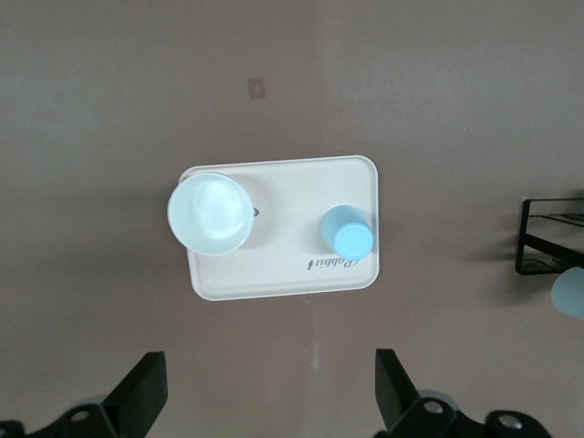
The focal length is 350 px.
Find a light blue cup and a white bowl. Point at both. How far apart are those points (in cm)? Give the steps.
Light blue cup: pixel (345, 232), depth ≈ 48.5 cm
White bowl: pixel (210, 205), depth ≈ 53.3 cm
Offset in the image plane ≈ 20.0 cm
Depth offset = 53.3 − 48.5 = 4.8 cm
Total distance = √(offset in the image plane² + depth offset²) = √(20.0² + 4.8²) = 20.6 cm
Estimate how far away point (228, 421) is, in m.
0.644
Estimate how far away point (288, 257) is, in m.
0.578
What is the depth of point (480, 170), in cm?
56.1
